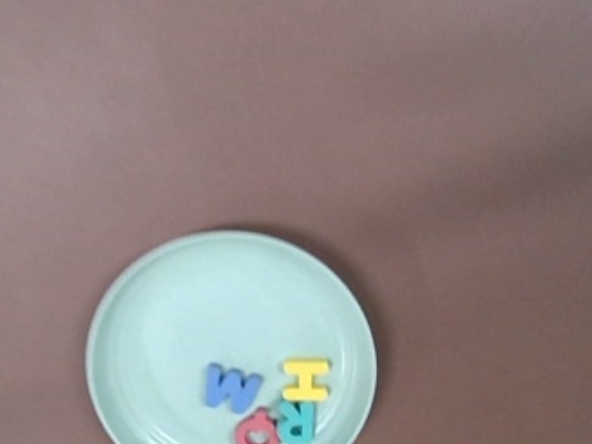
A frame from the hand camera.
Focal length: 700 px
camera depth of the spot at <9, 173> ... 470 millimetres
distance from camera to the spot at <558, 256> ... 497 millimetres
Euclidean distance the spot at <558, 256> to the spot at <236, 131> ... 239 millimetres
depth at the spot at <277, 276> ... 489 millimetres
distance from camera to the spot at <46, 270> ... 483 millimetres
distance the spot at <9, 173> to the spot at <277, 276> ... 195 millimetres
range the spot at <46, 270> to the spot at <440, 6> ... 316 millimetres
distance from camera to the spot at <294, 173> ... 479 millimetres
